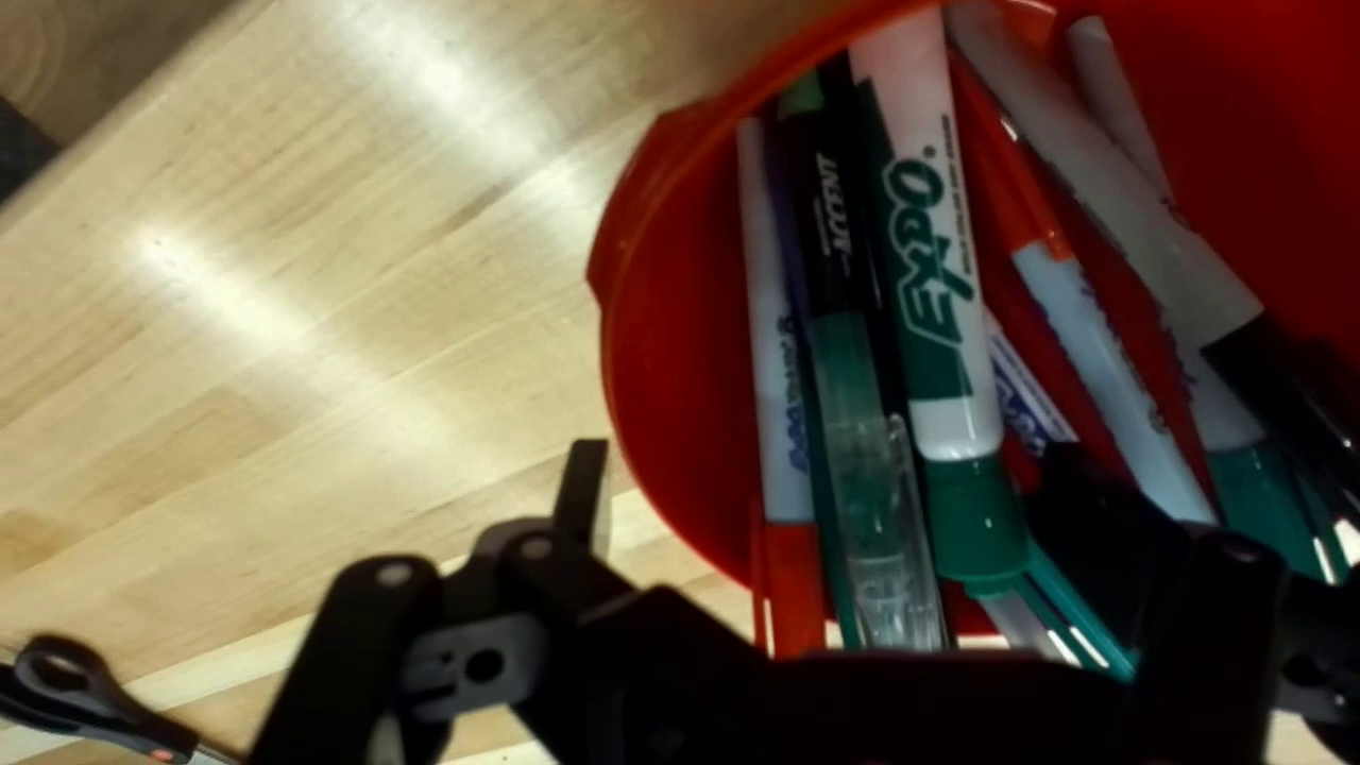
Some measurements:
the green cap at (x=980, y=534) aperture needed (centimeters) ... 1.6
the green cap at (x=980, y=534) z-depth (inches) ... 5.5
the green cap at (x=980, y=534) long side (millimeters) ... 25
